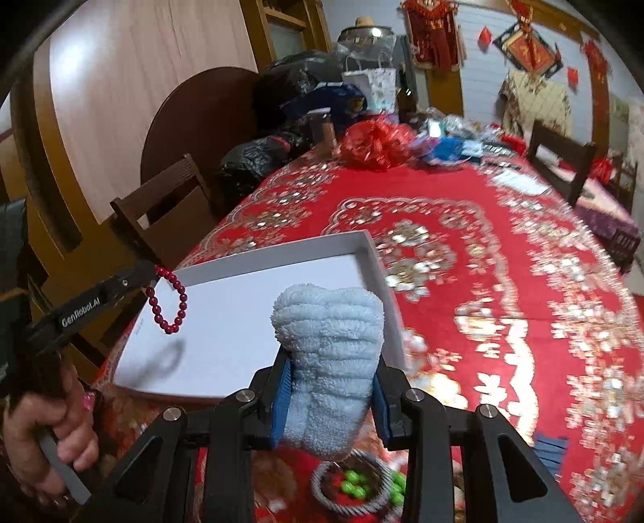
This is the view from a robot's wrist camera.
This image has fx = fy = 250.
pixel (122, 316) vs pixel (342, 427) closest ... pixel (342, 427)
pixel (131, 208) camera depth ... 584 mm
pixel (204, 429) depth ... 64 mm
pixel (167, 347) observed depth ... 281 mm
